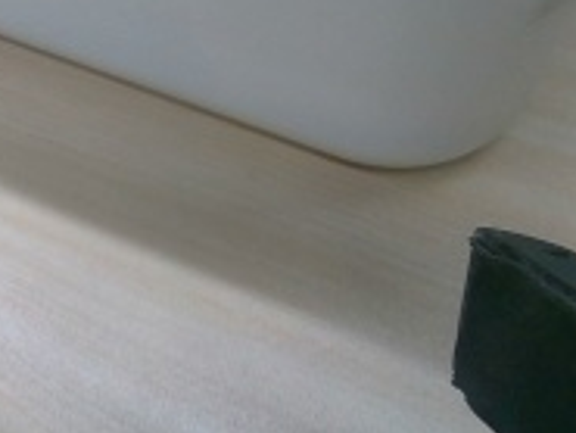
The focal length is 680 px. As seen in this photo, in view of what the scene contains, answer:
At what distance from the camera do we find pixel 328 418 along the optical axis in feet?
0.438

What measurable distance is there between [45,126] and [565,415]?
0.136 m

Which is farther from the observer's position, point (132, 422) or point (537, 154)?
point (537, 154)

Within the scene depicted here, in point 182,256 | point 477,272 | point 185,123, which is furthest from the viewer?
point 185,123

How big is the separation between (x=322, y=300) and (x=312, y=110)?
0.042 metres

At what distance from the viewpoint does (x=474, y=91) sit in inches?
5.70

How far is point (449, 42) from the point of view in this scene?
0.132 metres

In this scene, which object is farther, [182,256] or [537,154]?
[537,154]

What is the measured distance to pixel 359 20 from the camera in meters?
0.131

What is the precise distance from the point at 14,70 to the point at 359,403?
0.420ft

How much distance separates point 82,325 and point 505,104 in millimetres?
101

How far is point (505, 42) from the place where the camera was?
13.4 cm

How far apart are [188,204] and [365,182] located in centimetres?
4.3

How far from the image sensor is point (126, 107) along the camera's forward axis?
6.96 inches

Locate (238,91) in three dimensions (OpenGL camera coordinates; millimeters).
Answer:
(-12, 29, -160)

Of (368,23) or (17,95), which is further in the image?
(17,95)

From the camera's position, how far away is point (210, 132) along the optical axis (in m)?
0.174

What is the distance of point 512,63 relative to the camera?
141 mm

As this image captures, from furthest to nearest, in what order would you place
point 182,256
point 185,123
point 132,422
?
point 185,123, point 182,256, point 132,422

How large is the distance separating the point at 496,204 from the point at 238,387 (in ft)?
0.249

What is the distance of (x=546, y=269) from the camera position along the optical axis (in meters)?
0.090

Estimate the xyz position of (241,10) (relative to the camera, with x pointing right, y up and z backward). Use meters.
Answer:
(-0.010, 0.042, -0.139)

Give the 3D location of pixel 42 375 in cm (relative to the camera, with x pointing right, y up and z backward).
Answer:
(-5.0, -3.3, -13.1)
